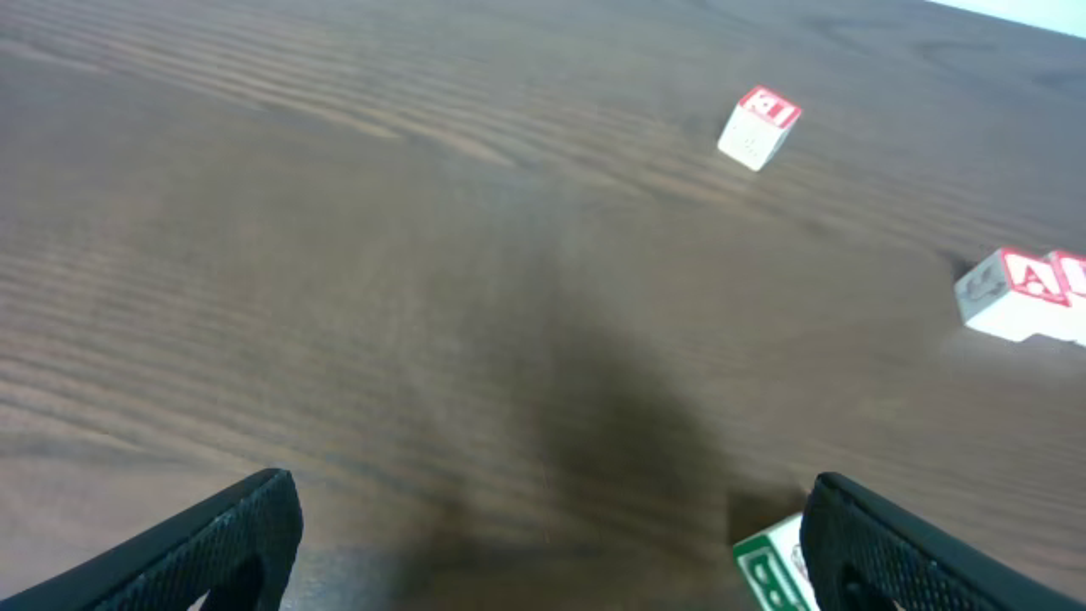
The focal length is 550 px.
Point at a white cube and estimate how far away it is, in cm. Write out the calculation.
Pixel: (764, 116)
Edges: (734, 113), (782, 142)
Size in pixels = √((782 − 734)² + (142 − 113)²) = 56 px
Physical size ≈ 3.1 cm
Distance from the camera = focal length × physical size / size in pixels = 550 × 3.1 / 56 = 30.4 cm
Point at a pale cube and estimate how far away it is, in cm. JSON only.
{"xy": [767, 554], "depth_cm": 17.5}
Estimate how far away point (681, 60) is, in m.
0.380
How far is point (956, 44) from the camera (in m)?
0.461
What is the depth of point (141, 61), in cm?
29.6
